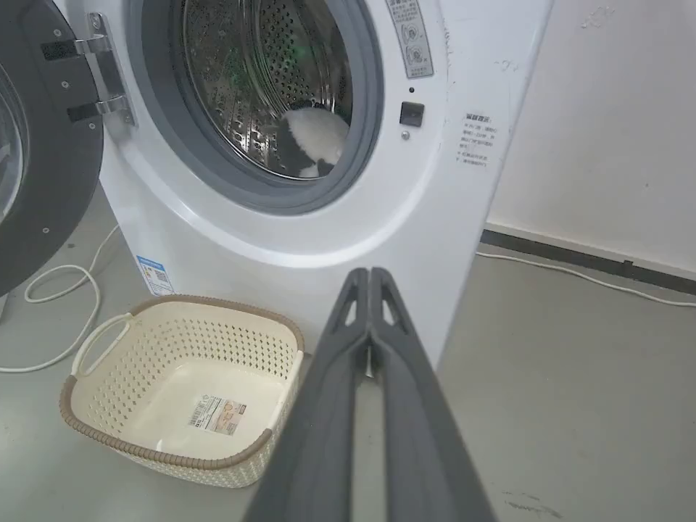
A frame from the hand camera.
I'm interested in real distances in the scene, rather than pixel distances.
- straight-line distance the spot at pixel x=136, y=84 to the spot at pixel x=664, y=501: 96.9 centimetres.
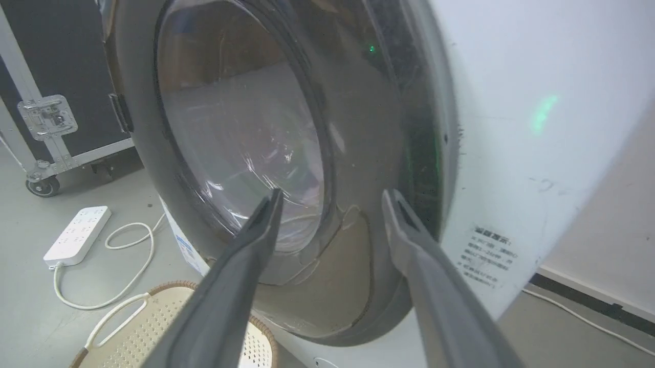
- straight-line distance the spot at pixel x=596, y=133 to the spot at pixel x=87, y=17: 122.7 centimetres.
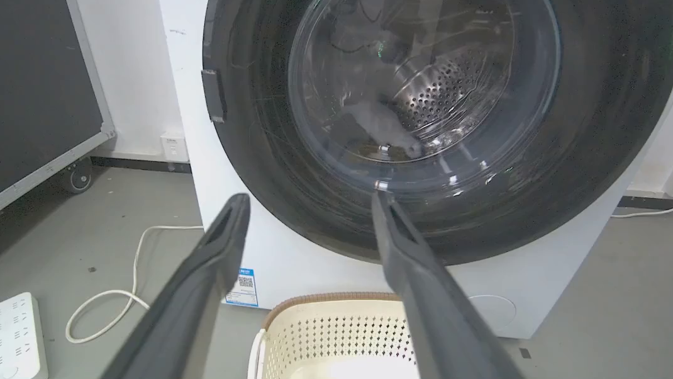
- straight-line distance the spot at pixel x=278, y=213 to the spot at pixel x=621, y=149: 41.1 centimetres.
